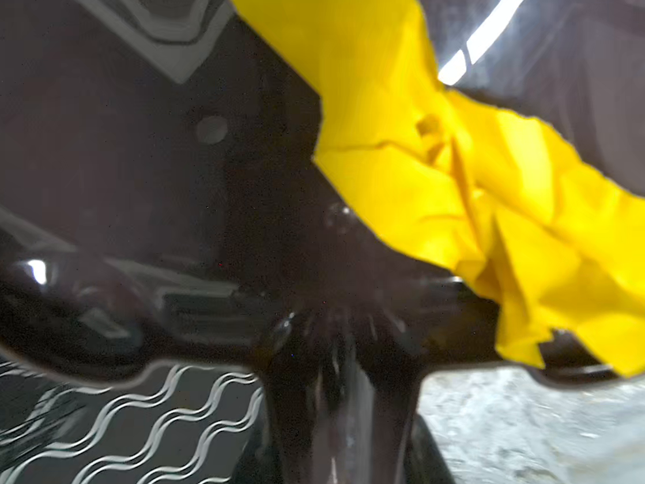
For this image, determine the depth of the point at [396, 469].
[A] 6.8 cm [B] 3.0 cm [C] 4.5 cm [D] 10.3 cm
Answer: [A]
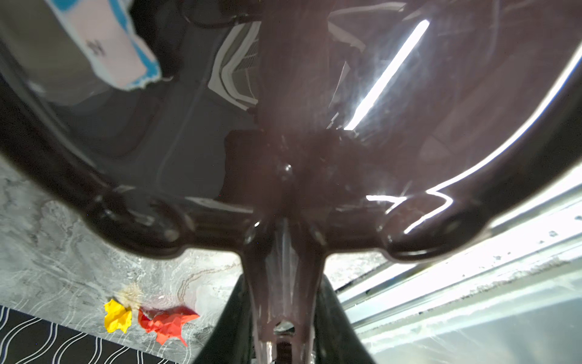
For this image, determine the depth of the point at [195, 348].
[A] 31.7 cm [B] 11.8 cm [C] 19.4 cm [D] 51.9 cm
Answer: [A]
